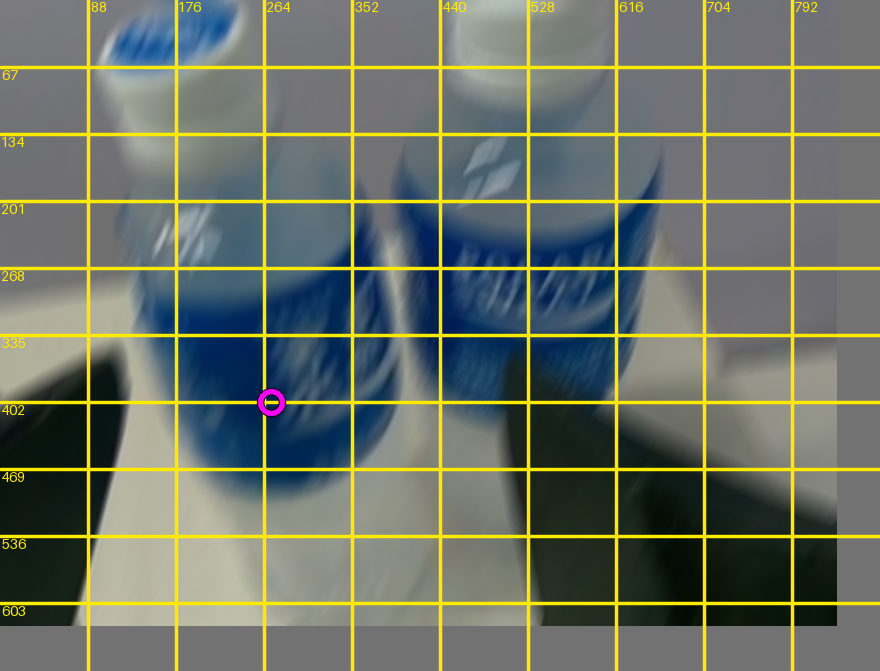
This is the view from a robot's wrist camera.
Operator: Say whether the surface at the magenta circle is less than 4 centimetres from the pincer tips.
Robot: Yes.
